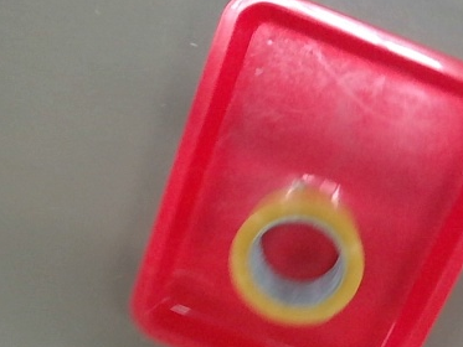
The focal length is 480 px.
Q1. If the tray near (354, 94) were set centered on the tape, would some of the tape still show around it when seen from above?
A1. no

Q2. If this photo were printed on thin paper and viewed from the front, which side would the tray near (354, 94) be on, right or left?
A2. right

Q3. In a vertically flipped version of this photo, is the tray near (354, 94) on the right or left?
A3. right

